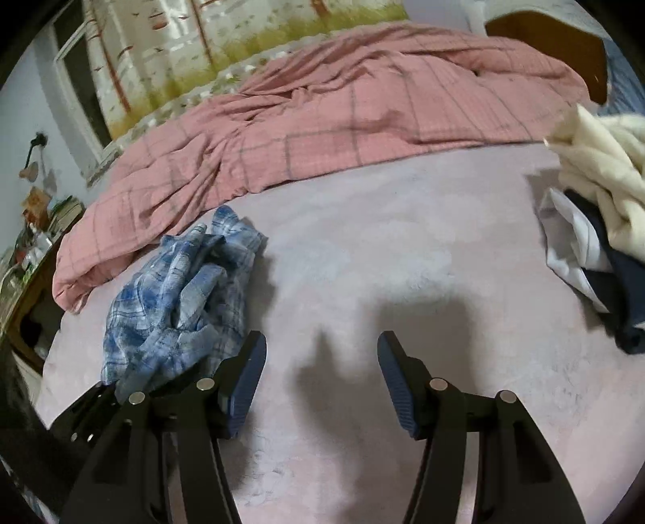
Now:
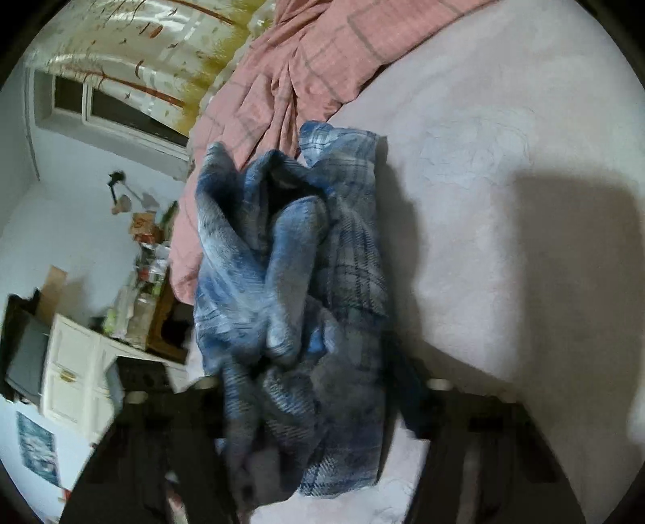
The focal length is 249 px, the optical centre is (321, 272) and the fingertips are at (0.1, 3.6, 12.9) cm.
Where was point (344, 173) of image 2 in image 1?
[239, 256]
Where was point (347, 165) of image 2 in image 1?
[241, 251]
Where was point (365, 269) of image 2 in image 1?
[237, 311]
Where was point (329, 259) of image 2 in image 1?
[225, 300]
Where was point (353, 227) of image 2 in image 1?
[236, 288]
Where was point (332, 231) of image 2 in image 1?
[228, 286]
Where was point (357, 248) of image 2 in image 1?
[236, 300]
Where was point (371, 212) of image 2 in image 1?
[245, 282]
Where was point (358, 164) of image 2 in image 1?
[247, 252]
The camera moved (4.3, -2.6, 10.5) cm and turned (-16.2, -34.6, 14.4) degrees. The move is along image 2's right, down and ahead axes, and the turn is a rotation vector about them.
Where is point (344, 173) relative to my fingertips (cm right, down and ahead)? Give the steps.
Same point in image 1: (239, 256)
Lens distortion: too large to triangulate
Estimated depth ≈ 14.6 cm
Right of the camera ≈ 1.5 cm
Down from the camera ≈ -6.1 cm
Offset = (right, down, depth) - fingertips = (1.5, -6.1, 14.6) - (0.1, 3.6, 12.9) = (1.4, -9.7, 1.7) cm
Between the fingers? no
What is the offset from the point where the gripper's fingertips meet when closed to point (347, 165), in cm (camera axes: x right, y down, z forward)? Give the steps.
Same point in image 1: (241, 251)
Lens distortion: too large to triangulate
Estimated depth ≈ 14.9 cm
Right of the camera ≈ 1.7 cm
Down from the camera ≈ -6.8 cm
Offset = (right, down, depth) - fingertips = (1.7, -6.8, 14.9) - (0.1, 3.6, 12.9) = (1.6, -10.4, 2.0) cm
Between the fingers? no
